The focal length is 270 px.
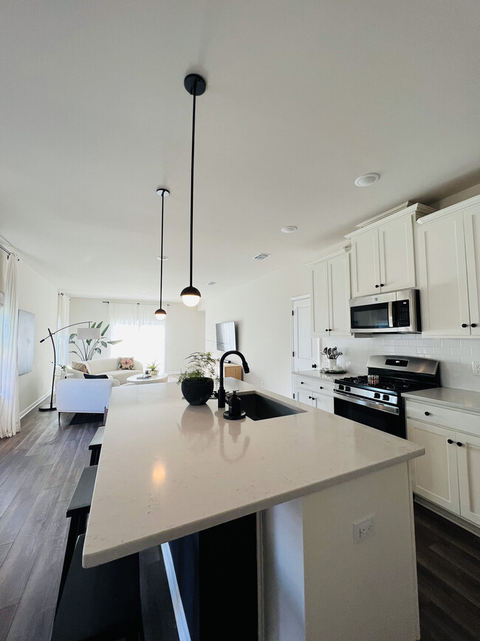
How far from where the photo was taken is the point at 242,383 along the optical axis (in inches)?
98.6

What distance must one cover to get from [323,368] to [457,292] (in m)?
1.91

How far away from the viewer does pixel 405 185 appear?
2307mm

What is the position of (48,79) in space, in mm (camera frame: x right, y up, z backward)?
(-958, 1203, -1365)

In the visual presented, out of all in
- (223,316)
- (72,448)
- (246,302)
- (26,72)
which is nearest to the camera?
(26,72)

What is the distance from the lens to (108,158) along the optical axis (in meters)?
1.98

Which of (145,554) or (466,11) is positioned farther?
(145,554)

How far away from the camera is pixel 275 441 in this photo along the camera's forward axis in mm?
1172

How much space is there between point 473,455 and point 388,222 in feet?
6.66

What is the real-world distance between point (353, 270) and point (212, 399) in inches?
83.6

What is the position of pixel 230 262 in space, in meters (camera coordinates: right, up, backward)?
(-0.17, 0.99, -4.62)

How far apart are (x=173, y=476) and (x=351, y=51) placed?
1.90 m

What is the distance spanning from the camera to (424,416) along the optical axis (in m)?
2.13

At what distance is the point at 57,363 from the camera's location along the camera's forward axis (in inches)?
286

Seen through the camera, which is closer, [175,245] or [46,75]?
[46,75]

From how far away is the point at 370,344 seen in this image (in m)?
3.24

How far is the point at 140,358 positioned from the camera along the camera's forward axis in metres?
8.88

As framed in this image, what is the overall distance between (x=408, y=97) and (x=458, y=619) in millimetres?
2658

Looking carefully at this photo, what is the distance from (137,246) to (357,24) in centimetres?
335

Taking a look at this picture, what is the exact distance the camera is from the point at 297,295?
4496mm

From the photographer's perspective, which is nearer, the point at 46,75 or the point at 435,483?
the point at 46,75

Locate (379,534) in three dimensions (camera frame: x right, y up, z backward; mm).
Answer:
(543, -829, -1061)

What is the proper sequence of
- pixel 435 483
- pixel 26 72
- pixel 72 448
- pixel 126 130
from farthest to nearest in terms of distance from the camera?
pixel 72 448
pixel 435 483
pixel 126 130
pixel 26 72
